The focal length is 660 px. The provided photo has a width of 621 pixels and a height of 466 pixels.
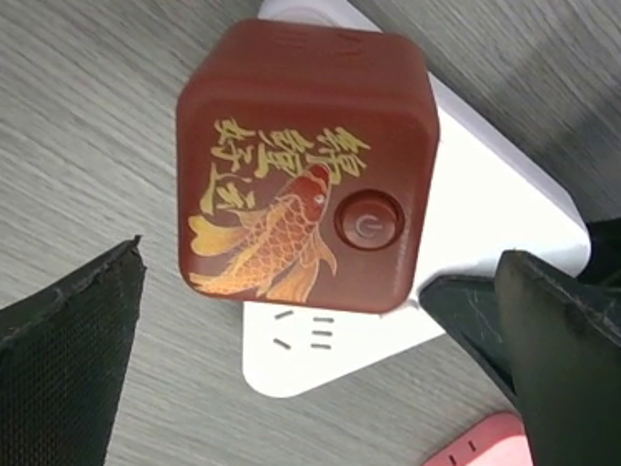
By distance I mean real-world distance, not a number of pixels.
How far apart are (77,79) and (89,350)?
115 millimetres

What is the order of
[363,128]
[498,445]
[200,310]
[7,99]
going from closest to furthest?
[363,128] → [7,99] → [200,310] → [498,445]

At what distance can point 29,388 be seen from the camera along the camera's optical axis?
0.318 feet

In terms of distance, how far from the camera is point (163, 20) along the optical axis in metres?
0.202

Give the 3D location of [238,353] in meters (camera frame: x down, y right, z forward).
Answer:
(0.050, -0.030, 0.281)

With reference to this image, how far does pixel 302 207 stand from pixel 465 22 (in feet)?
0.406

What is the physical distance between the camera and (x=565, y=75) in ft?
0.810

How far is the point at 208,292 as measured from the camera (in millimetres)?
155

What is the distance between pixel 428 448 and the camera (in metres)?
0.347

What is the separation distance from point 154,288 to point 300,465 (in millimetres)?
131

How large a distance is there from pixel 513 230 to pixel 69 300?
5.79 inches

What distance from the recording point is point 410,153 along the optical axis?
0.134 meters

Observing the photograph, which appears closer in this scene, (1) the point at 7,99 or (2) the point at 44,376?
(2) the point at 44,376

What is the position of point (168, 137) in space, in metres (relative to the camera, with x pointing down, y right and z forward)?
(-0.033, -0.048, 0.223)

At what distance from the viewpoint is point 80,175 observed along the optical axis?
22.3 cm

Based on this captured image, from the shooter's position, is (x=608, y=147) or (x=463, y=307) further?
(x=608, y=147)

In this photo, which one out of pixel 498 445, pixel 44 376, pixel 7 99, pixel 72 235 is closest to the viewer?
pixel 44 376

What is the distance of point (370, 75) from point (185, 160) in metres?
0.043

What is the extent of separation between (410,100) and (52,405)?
0.280 feet

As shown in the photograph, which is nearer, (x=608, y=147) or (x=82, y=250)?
(x=82, y=250)

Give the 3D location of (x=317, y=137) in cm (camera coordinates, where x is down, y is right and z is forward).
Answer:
(-2.0, 0.1, 13.3)

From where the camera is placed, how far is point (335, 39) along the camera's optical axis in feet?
0.520

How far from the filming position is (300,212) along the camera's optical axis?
14.1cm
